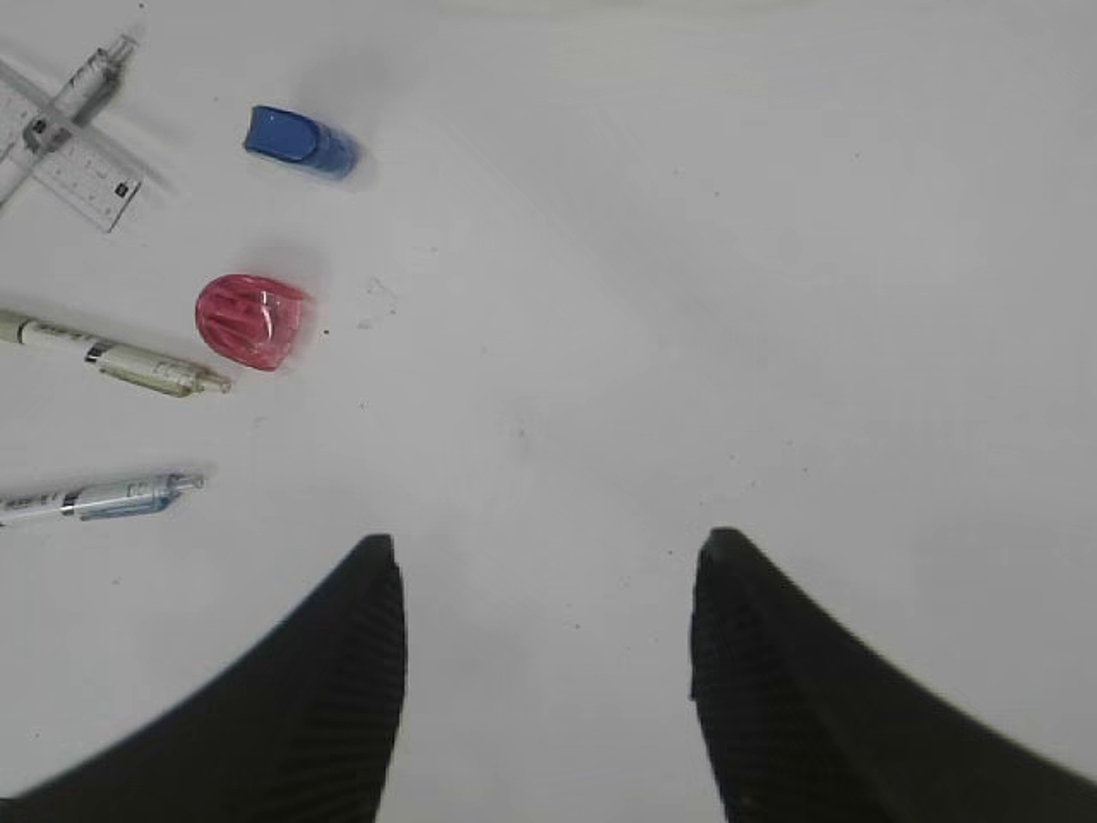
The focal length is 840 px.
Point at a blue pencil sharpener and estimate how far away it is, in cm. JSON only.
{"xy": [292, 138], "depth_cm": 32.5}
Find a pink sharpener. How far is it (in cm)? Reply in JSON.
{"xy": [245, 312], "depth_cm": 35.3}
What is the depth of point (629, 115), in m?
0.343
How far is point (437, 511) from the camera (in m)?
0.363
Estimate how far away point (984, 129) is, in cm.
32.7
